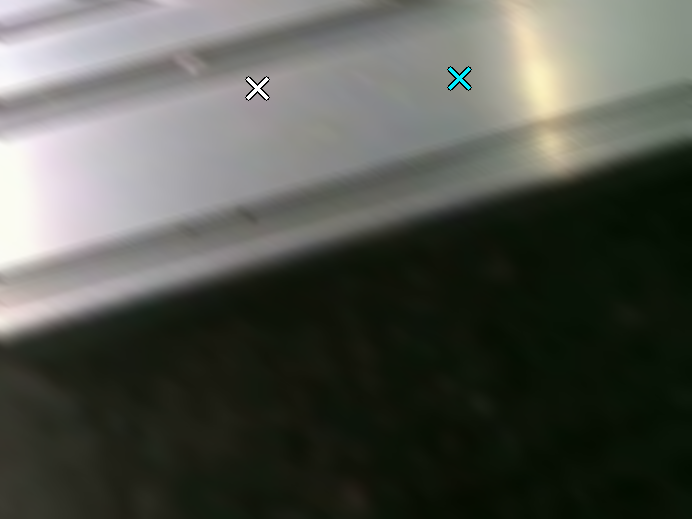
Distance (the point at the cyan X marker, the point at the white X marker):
0.052 m
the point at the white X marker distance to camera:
0.205 m
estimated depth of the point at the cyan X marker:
0.209 m
